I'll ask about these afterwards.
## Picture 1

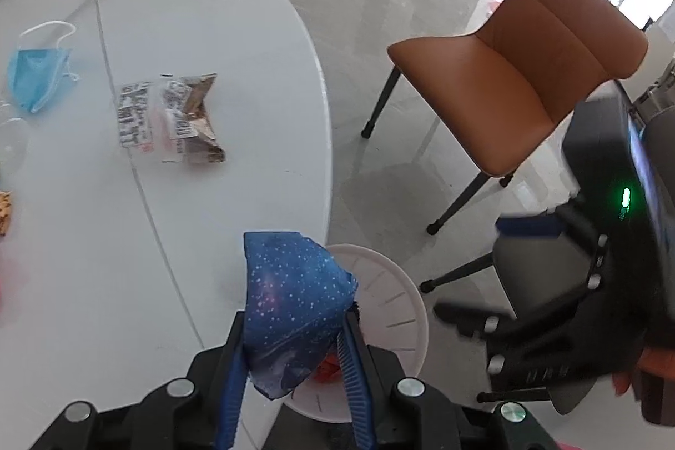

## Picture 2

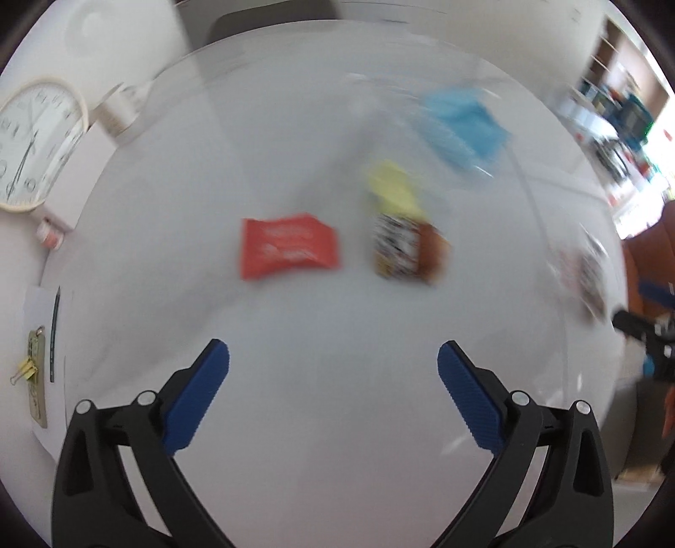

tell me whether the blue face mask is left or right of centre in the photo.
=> right
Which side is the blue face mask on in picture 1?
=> left
